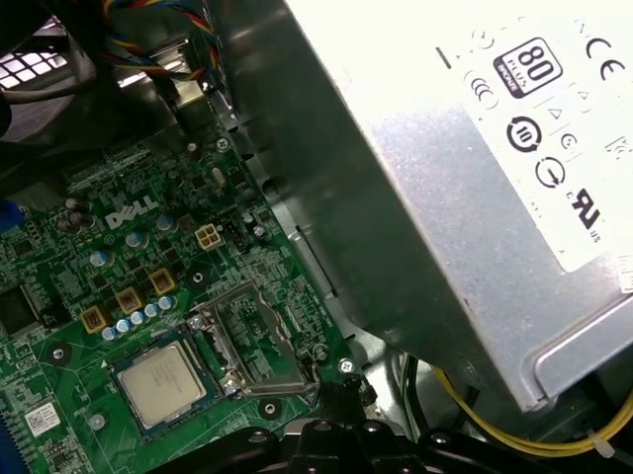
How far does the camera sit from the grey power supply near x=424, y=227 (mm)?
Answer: 67 millimeters
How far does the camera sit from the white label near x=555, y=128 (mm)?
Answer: 71 millimeters
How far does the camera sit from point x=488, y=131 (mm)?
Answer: 70 millimeters
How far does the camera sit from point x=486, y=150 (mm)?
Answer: 69 millimeters
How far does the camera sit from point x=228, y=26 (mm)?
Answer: 118 millimeters
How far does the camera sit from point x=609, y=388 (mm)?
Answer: 205 millimeters
